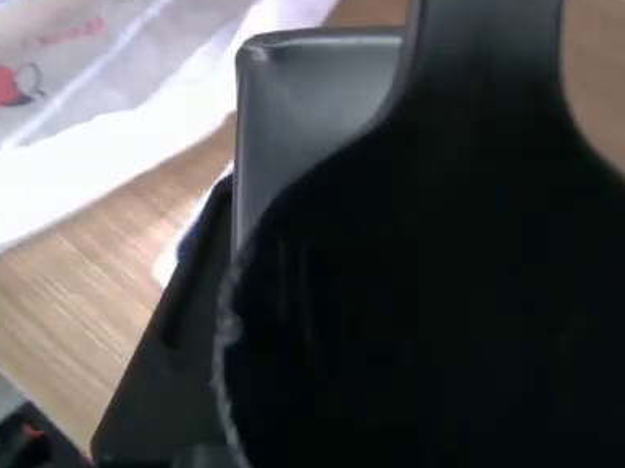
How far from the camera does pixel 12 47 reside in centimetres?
39.0

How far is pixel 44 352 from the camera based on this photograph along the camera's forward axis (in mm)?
323

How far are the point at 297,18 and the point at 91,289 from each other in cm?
21.6

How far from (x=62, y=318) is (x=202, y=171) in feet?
0.430

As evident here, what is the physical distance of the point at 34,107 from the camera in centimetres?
37.9

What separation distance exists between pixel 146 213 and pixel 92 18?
0.173m

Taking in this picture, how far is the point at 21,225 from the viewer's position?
12.55 inches

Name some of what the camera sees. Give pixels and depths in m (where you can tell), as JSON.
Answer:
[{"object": "bag", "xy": [31, 73], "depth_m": 0.387}, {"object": "box", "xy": [309, 97]}]

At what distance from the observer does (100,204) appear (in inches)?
13.95

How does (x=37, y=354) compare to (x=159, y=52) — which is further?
(x=159, y=52)

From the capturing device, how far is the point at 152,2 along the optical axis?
0.401 meters

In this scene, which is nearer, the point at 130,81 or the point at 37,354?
the point at 37,354

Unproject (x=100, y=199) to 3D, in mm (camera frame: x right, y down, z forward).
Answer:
(-145, -24, 355)

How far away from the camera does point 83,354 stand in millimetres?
322

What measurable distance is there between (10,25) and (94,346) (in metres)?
0.259

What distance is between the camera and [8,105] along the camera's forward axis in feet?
1.246

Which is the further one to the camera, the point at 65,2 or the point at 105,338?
the point at 65,2

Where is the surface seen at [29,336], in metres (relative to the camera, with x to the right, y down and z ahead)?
(-0.178, 0.065, 0.326)
